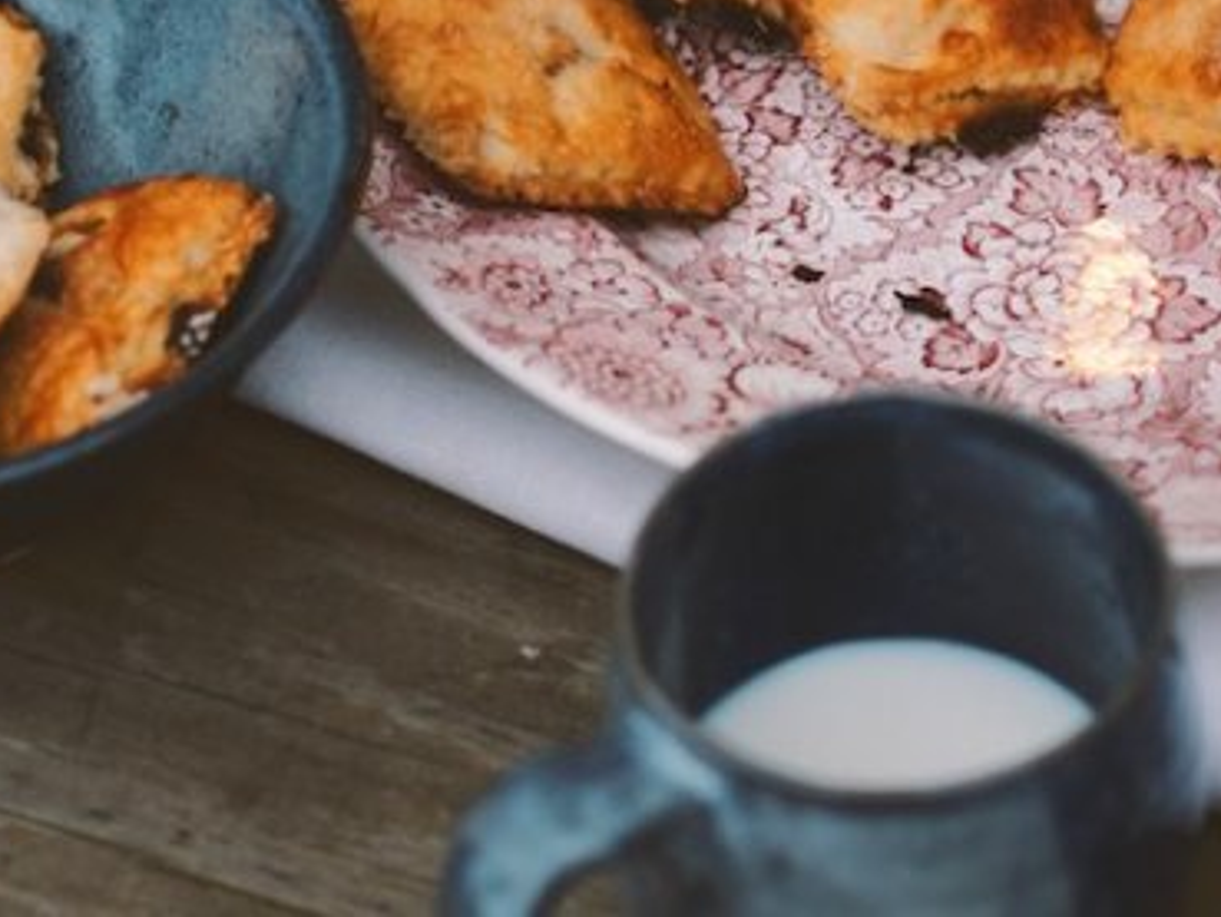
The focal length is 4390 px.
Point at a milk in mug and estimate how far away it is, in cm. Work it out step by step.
Location: (895, 713)
Endpoints: (703, 723), (1086, 710)
Apparent size = √((1086 - 703)² + (723 - 710)²) = 383 px
Real size ≈ 5.7 cm
Distance from the camera = focal length · real size / apparent size = 4390 · 5.7 / 383 = 65.3 cm
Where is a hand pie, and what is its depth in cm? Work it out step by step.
Location: (541, 94)
Endpoints: (349, 4), (742, 187)
Apparent size = √((742 - 349)² + (187 - 4)²) = 434 px
Real size ≈ 8.1 cm
Distance from the camera = focal length · real size / apparent size = 4390 · 8.1 / 434 = 81.9 cm
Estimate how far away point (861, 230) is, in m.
0.839
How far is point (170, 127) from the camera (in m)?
0.795
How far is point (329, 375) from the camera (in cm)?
80.1
